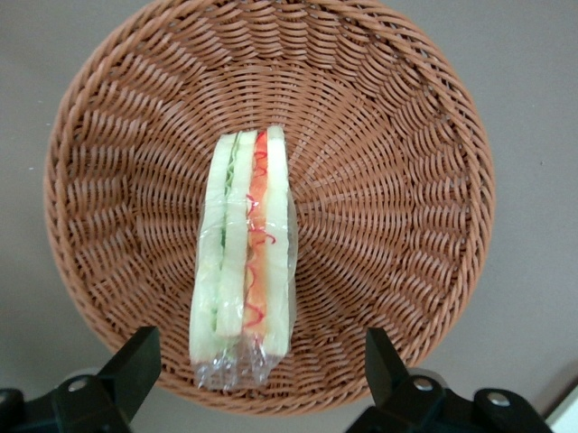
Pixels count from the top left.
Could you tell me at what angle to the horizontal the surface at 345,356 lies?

64°

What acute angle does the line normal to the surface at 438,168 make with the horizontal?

29°

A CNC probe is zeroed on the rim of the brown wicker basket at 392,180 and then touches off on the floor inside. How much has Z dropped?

4.5cm

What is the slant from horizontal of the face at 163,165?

4°

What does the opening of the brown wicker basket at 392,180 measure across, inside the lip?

27.5cm

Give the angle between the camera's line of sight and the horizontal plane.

80°

